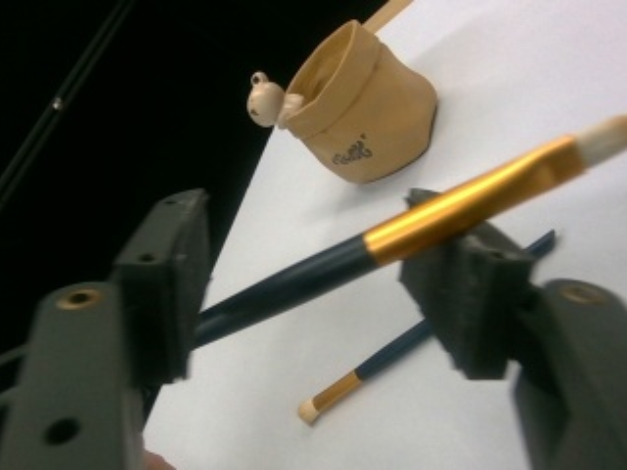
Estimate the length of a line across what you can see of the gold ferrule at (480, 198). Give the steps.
Physical span ~ 4.2 cm
Endpoints: (371, 252), (578, 151)
Apparent span = sqrt((578 - 371)**2 + (252 - 151)**2) = 230 px
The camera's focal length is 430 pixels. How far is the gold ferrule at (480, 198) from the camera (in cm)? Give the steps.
Distance from the camera = focal length * physical span / apparent span = 430 * 4.2 / 230 = 7.9 cm
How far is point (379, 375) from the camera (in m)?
0.208
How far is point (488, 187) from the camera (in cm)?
8.4
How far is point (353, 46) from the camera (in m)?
0.234
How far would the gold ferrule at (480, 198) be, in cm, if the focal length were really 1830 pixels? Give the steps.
Distance from the camera = focal length * physical span / apparent span = 1830 * 4.2 / 230 = 33.4 cm
